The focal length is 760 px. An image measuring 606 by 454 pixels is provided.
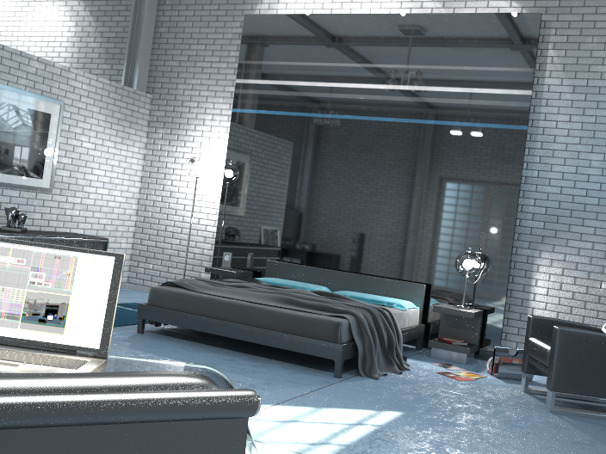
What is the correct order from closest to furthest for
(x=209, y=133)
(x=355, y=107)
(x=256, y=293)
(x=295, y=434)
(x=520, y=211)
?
1. (x=295, y=434)
2. (x=256, y=293)
3. (x=520, y=211)
4. (x=355, y=107)
5. (x=209, y=133)

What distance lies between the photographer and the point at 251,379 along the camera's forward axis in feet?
17.6

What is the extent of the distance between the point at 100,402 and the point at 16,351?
1.33 m

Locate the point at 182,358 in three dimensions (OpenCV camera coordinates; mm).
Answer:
(-916, 993, 5782)

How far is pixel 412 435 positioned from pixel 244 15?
6.20m

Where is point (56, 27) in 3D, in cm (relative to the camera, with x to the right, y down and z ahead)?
(-342, -276, 1043)

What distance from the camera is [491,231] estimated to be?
303 inches

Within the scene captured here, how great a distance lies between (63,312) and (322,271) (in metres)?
6.39

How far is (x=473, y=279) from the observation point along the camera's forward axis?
305 inches

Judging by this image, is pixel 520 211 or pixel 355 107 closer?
pixel 520 211

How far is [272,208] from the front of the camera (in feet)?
28.6

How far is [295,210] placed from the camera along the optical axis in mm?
8606

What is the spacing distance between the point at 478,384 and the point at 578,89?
3.18 metres

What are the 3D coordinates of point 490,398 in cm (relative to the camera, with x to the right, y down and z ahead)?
(141, 129, 582)

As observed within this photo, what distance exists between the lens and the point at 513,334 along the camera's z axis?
770 cm

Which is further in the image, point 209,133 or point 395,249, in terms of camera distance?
point 209,133

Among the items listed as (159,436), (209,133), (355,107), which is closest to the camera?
(159,436)

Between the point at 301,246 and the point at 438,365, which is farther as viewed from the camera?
the point at 301,246

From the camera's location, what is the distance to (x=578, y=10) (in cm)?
758

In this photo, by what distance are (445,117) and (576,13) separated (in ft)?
5.29

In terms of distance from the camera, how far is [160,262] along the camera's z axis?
9519 millimetres

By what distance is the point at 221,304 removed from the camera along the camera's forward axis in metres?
6.29

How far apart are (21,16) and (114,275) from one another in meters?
9.96
